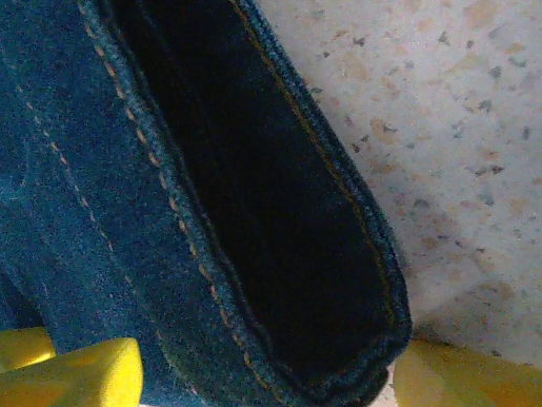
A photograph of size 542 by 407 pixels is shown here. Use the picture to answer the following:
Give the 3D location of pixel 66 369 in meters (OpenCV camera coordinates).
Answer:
(-0.038, 0.030, 0.074)

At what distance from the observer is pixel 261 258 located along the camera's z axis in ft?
0.319

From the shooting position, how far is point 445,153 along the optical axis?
71 millimetres

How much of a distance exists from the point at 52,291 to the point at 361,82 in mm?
170

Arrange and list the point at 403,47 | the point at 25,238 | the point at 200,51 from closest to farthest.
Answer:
the point at 403,47
the point at 200,51
the point at 25,238

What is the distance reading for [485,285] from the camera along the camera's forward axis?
7.5cm

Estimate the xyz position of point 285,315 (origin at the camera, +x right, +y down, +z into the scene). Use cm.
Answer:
(0.3, 2.6, 9.7)

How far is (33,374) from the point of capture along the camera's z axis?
72mm

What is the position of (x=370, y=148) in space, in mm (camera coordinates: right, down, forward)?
(19, -11, 80)

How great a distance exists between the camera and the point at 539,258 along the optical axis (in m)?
0.068

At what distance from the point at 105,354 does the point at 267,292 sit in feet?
0.123

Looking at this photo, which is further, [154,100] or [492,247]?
[154,100]

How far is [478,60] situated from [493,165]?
0.017 metres

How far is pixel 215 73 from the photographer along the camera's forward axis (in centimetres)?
9.0

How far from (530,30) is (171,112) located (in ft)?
0.228

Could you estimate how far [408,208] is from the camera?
79 mm

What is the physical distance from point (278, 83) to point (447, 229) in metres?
0.043

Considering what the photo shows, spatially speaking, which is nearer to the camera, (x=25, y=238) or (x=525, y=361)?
(x=525, y=361)

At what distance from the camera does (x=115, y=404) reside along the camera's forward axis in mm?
79

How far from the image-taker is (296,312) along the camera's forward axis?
0.318 feet

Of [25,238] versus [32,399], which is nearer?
[32,399]

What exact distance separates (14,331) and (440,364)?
8.80 inches

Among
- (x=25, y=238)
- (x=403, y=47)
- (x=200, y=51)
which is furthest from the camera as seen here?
(x=25, y=238)
